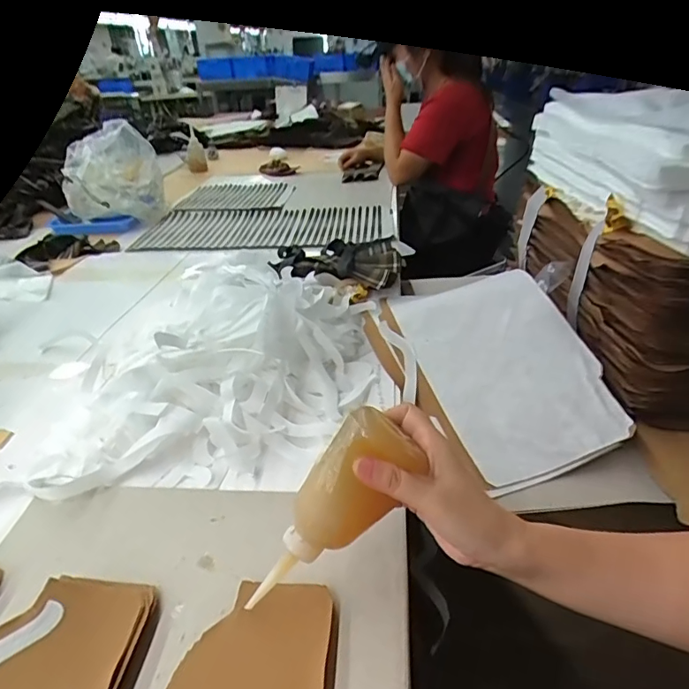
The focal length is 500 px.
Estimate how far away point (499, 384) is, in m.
0.59
